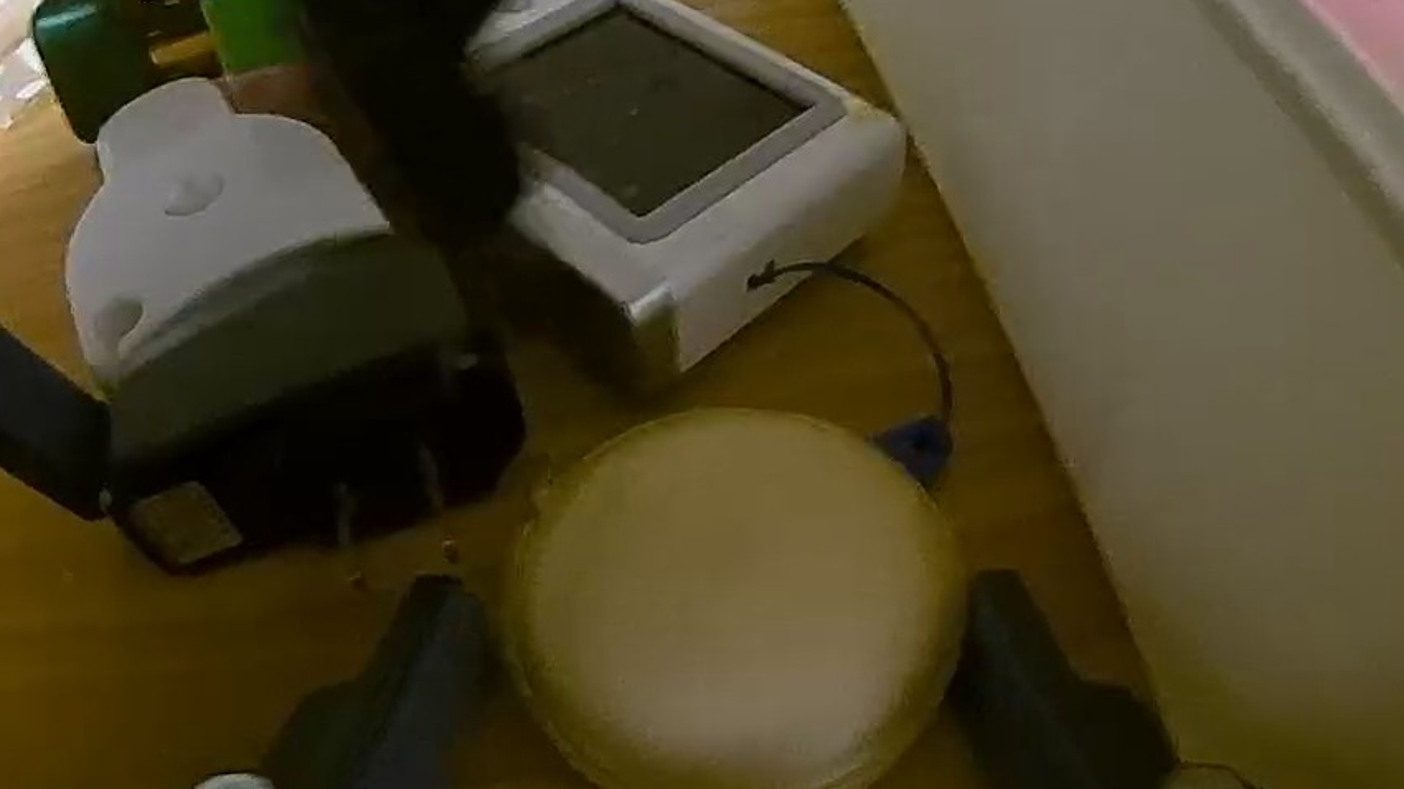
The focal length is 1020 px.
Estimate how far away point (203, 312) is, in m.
0.138
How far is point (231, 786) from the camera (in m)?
0.075
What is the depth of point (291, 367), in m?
0.127
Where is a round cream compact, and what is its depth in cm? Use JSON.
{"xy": [738, 591], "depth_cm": 11.4}
